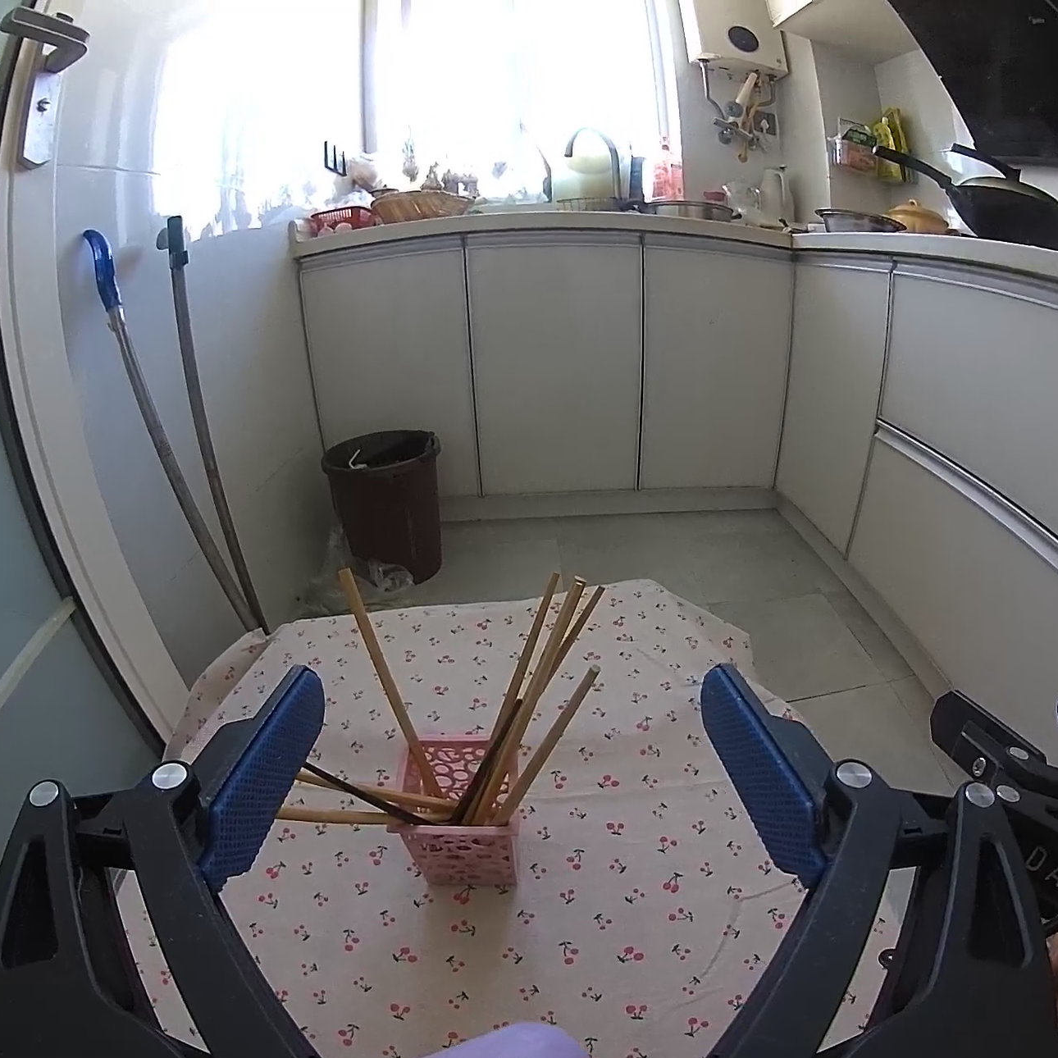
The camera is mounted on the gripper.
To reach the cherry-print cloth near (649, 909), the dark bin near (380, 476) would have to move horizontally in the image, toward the right.
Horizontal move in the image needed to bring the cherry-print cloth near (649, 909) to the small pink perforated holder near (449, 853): left.
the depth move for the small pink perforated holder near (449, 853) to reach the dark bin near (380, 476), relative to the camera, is farther
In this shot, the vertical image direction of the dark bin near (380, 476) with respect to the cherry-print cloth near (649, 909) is up.
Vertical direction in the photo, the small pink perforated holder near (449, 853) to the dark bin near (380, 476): up.
